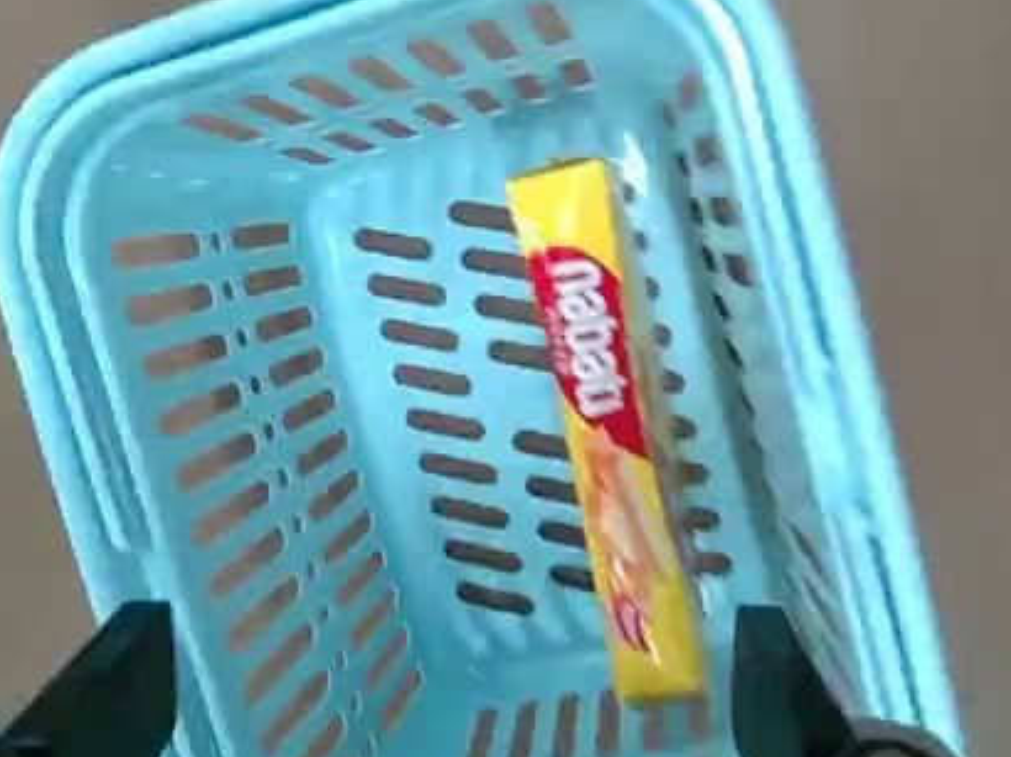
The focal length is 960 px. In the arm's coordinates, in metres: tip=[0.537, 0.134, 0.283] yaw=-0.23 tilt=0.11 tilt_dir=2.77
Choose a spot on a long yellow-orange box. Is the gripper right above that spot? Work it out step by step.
Long yellow-orange box: pixel (612, 420)
Going straight down, the gripper lands at: (555, 393)
Error right in the image ≈ 0.021 m
Error up in the image ≈ -0.010 m
Image right, in the arm's axes = (cos(yaw), sin(yaw)) = (cos(-0.23), sin(-0.23)) = (0.974, -0.228)
Image up, in the arm's axes = (-sin(yaw), cos(yaw)) = (0.228, 0.974)
Move = error right × image right + error up × image up = 0.021 × (0.974, -0.228) + (-0.010) × (0.228, 0.974) = (0.018, -0.015) m
Goal = tip + move = (0.537, 0.134) + (0.018, -0.015) = (0.555, 0.119) m
Distance to move = √(0.018² + (-0.015)²) = 0.023 m
Lined up (within 0.02 m)? 0.023 ≥ 0.02, so no
